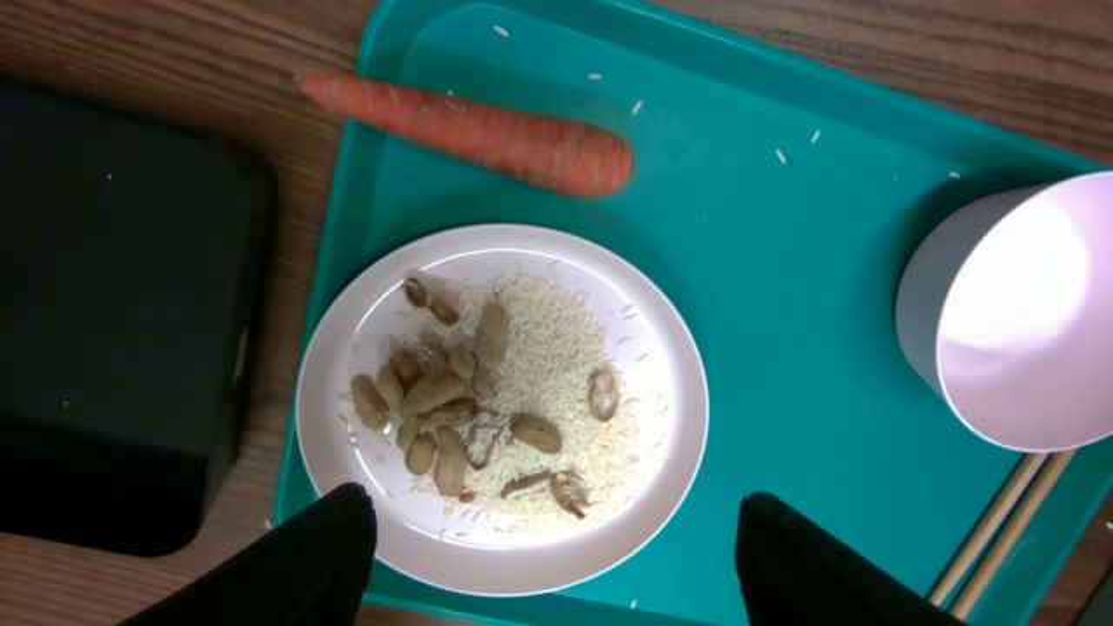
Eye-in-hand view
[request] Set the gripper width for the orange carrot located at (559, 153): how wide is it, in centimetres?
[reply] 2.1
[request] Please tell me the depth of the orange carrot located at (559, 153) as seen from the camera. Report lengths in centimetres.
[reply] 21.7
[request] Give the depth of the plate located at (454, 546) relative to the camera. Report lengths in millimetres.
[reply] 289
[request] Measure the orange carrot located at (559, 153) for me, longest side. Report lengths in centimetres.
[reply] 12.7
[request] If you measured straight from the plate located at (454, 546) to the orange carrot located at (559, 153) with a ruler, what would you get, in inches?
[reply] 7.9
